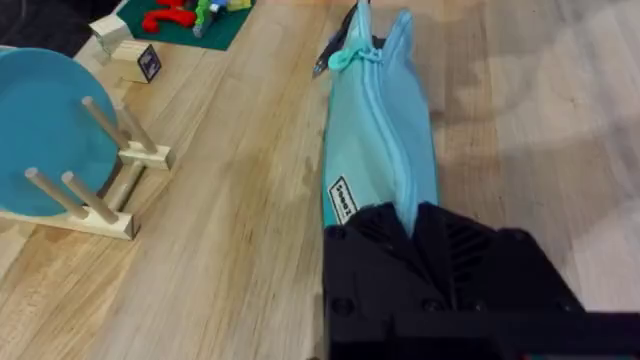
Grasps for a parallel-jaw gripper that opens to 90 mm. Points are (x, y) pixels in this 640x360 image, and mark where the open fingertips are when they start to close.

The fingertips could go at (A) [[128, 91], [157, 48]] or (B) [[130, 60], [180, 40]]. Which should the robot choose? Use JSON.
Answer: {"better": "A", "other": "finger_hits_object"}

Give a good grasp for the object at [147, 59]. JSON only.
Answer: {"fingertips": [[112, 77], [164, 56]]}

